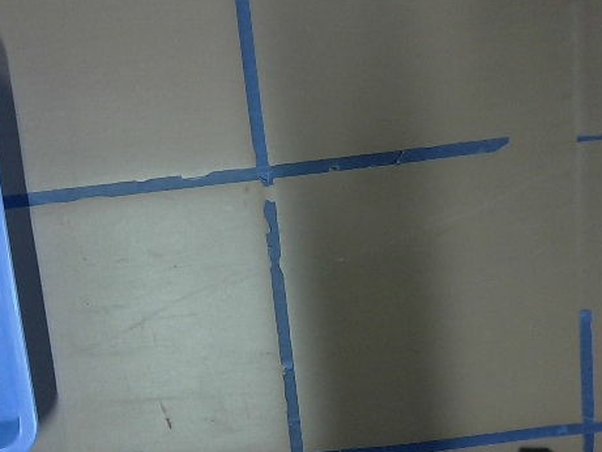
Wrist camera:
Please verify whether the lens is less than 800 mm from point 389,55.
yes
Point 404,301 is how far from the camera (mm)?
481 mm
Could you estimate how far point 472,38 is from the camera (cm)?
45.2 cm
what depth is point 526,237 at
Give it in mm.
476 mm
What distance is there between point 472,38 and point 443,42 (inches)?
0.8 in
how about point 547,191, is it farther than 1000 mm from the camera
no
